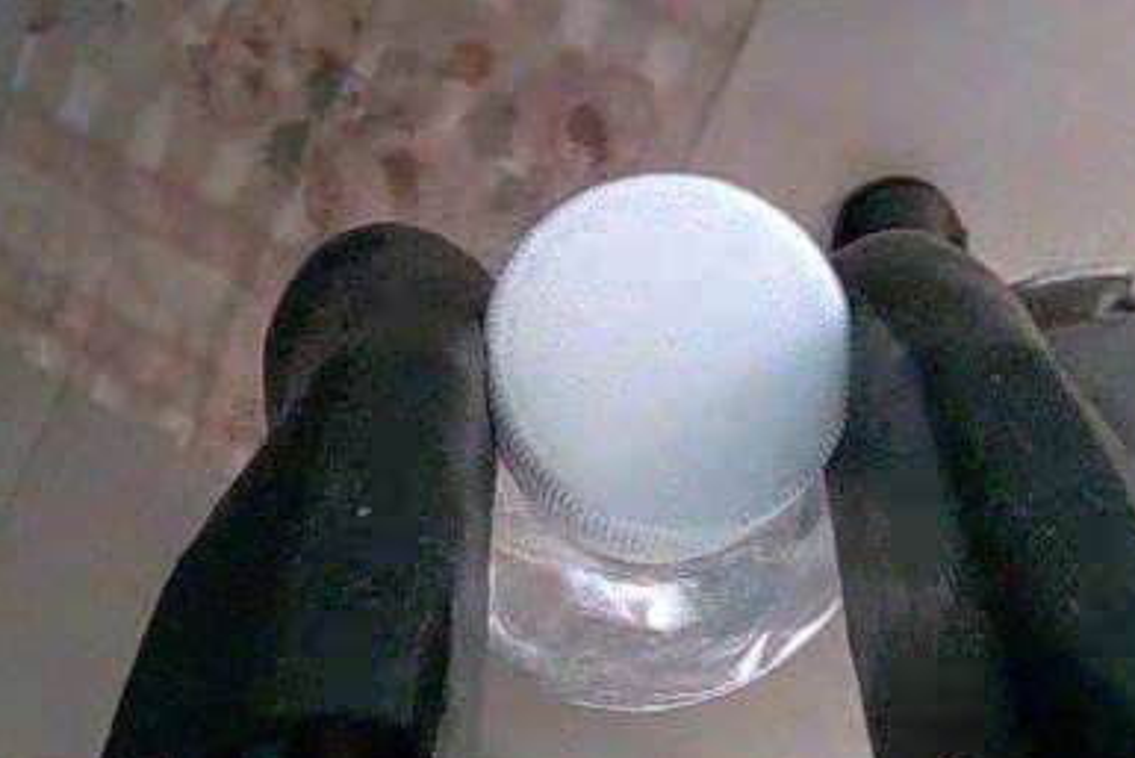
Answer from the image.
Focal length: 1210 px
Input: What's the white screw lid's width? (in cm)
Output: 2.6
